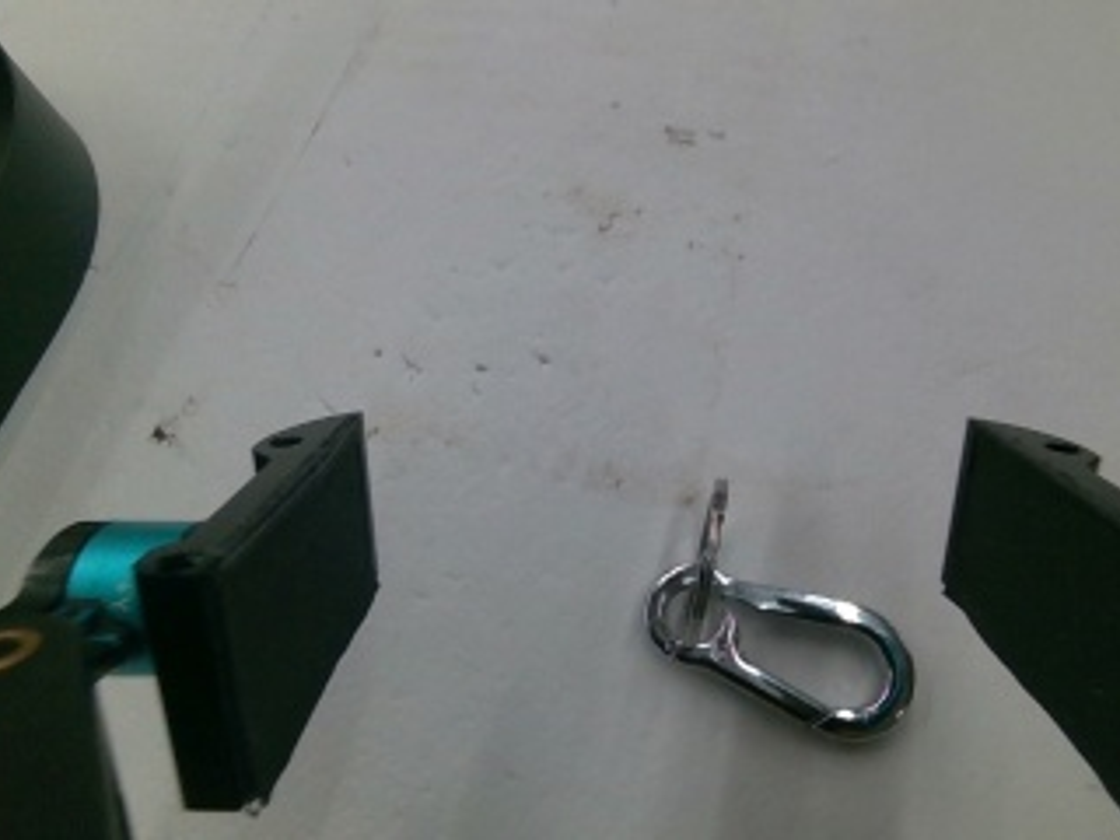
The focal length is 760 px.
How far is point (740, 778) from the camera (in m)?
0.13
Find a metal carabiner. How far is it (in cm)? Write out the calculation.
Position in the image: (705, 649)
Edges: (689, 564), (884, 729)
Apparent span = √((884 − 689)² + (729 − 564)²) = 255 px
Real span ≈ 4.4 cm
Depth = focal length × real span ÷ apparent span = 760 × 4.4 ÷ 255 = 13.1 cm
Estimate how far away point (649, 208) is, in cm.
18.9
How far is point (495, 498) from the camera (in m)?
0.16
